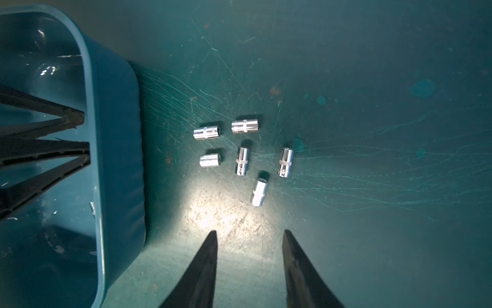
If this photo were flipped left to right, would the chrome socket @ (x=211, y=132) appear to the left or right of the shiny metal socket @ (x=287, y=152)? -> right
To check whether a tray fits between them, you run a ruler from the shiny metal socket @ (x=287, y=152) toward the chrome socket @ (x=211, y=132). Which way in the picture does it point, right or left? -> left
